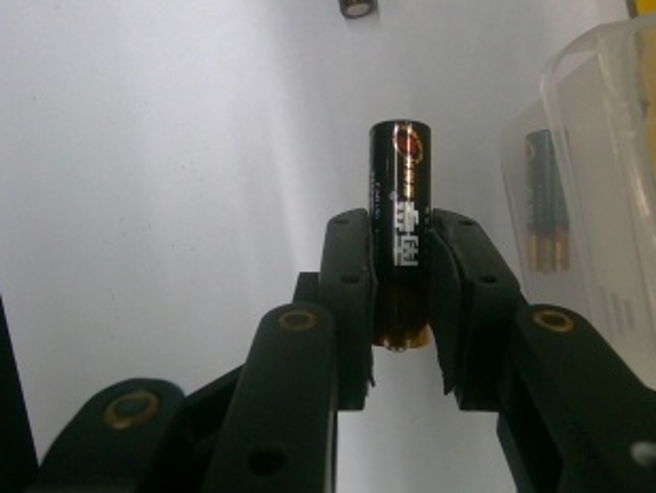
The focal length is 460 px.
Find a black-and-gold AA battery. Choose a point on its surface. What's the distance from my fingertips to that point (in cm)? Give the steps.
Where the fingertips would meet: at (398, 264), depth: about 11.2 cm
Black-and-gold AA battery: at (398, 137), depth: about 9.4 cm
Forward = object depth - fingertip depth = 9.4 - 11.2 = -1.8 cm
Right of the fingertips: about -0.2 cm
Down from the fingertips: about -2.7 cm
Distance = sqrt(forward^2 + right^2 + down^2) = sqrt((-1.8)^2 + (-0.2)^2 + (-2.7)^2) = 3.3 cm
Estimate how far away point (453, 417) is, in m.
0.19
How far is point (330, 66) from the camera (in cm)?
19.1
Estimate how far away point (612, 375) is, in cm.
6.1
